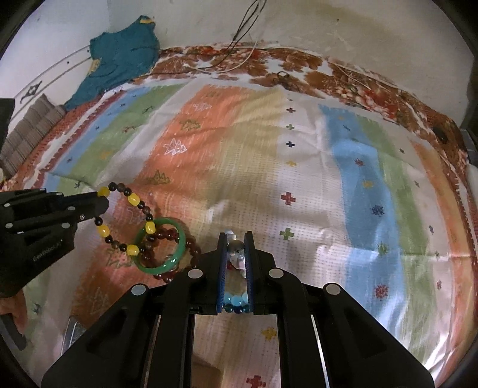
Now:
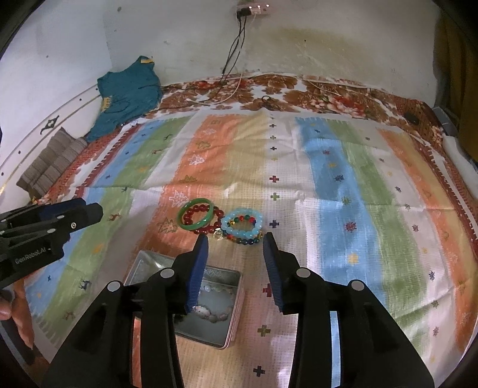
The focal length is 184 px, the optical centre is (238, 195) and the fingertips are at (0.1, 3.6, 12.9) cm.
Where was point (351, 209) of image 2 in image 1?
[387, 264]
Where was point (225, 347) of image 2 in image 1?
out of view
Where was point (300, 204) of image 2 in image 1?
[323, 253]
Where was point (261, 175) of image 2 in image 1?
[268, 188]
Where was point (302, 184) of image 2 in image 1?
[328, 213]
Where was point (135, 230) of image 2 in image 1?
[80, 255]
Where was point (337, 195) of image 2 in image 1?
[373, 241]
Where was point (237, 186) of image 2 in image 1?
[229, 207]
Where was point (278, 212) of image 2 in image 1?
[289, 263]
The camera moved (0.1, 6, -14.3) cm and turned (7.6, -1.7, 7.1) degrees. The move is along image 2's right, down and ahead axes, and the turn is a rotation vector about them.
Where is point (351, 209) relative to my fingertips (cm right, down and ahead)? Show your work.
Same point in image 1: (387, 264)
Lens distortion: too large to triangulate
Depth ~ 29.5 cm
Right of the camera ~ 20.9 cm
Down from the camera ~ 2.7 cm
From the fingertips = (right, down, depth) - fingertips = (20.9, 2.7, 29.5) - (0.1, 3.6, 12.9) = (20.8, -0.9, 16.6) cm
Would the fingertips close on that exact spot? no
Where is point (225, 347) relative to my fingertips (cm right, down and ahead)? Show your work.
Same point in image 1: out of view, so can't triangulate
Depth ~ 13.0 cm
Right of the camera ~ -1.3 cm
Down from the camera ~ 14.5 cm
From the fingertips = (right, down, depth) - fingertips = (-1.3, 14.5, 13.0) - (0.1, 3.6, 12.9) = (-1.4, 10.9, 0.1) cm
Would the fingertips close on that exact spot? no
